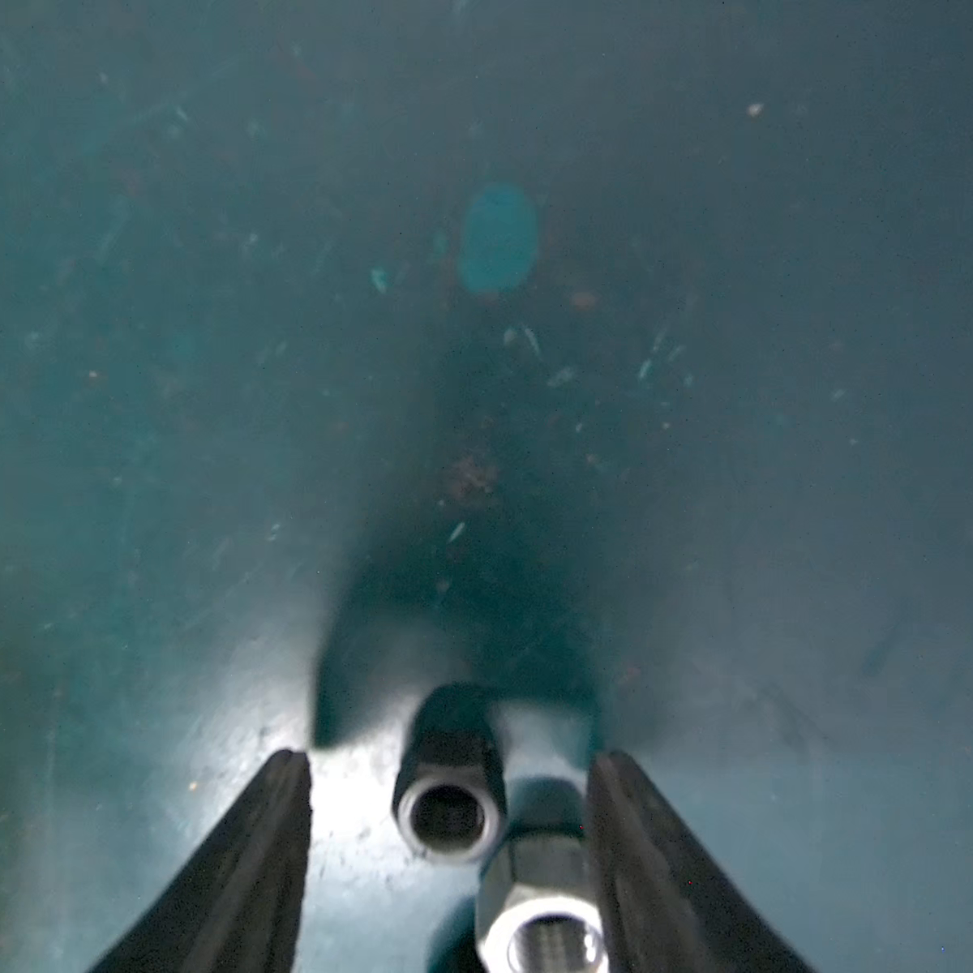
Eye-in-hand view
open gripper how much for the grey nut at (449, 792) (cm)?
1.9 centimeters
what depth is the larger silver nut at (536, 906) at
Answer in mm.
93 millimeters
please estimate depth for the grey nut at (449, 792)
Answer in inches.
3.8 inches
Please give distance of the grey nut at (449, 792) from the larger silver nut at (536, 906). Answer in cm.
2.2 centimeters
